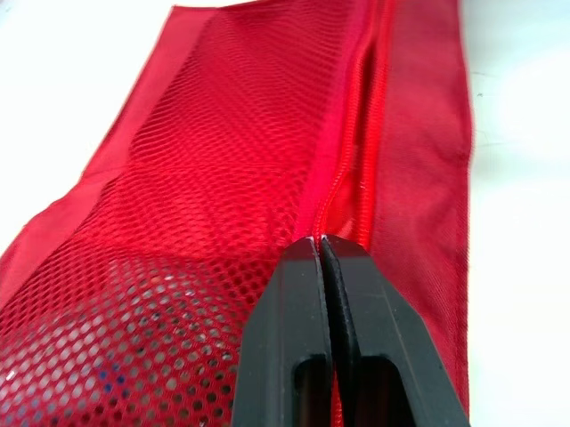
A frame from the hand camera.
In this image, the depth of the spot at x=203, y=57 is roughly 19.5 cm.
Seen from the camera, the spot at x=316, y=174 lies at a depth of 12.8 cm.
The vector from the spot at x=203, y=57 to the spot at x=405, y=302 has a length of 18.1 cm.
The camera's distance to the spot at x=492, y=120 is greater than its distance to the spot at x=405, y=302 by 6.9 cm.
The distance between the lens and the spot at x=279, y=45 is 18.2 cm.
The distance between the lens and the spot at x=193, y=122 is 16.7 cm.
